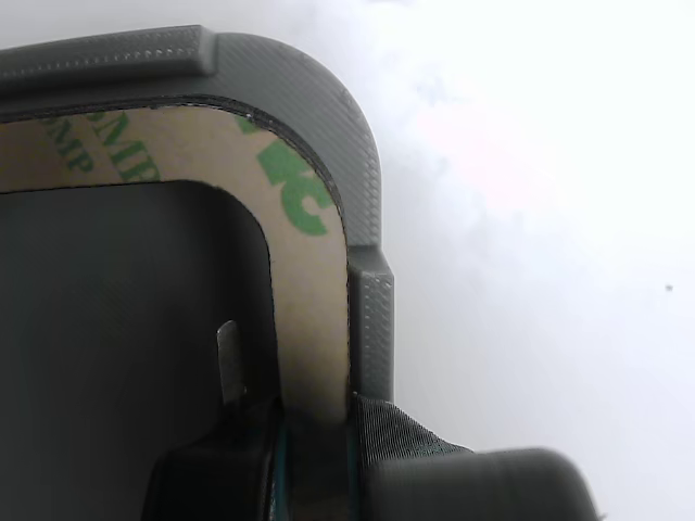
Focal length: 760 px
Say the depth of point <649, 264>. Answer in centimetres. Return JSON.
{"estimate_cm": 21.6}
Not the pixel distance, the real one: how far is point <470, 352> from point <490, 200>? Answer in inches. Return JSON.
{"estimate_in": 1.8}
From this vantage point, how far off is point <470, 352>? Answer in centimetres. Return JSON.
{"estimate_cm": 21.9}
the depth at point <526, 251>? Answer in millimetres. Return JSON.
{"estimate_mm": 212}
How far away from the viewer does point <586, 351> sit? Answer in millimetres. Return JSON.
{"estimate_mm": 222}
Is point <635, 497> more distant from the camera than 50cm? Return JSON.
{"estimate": false}
